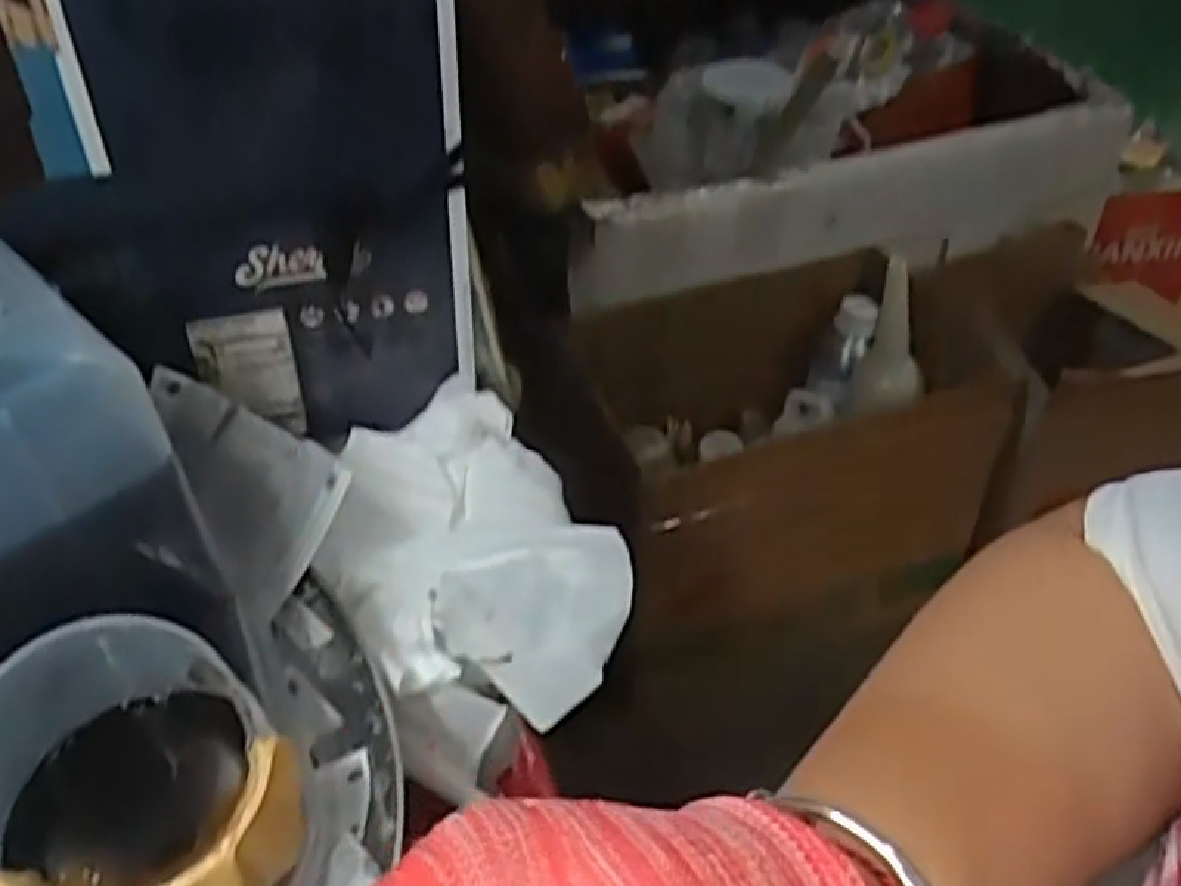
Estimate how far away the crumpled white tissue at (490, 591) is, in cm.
49.8
